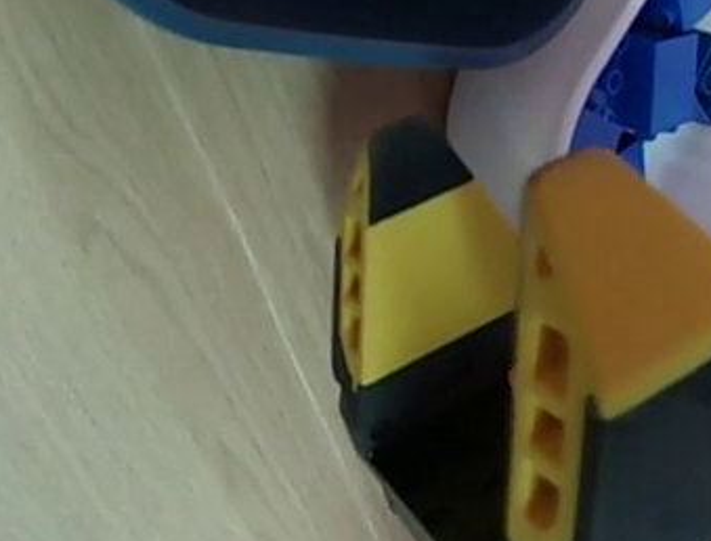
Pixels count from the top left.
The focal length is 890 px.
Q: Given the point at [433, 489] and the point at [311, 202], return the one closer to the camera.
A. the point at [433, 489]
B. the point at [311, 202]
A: A
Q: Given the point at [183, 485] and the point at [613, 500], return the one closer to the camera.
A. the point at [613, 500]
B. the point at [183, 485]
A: A
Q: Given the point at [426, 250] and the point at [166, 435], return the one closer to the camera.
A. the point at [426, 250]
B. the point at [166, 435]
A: A
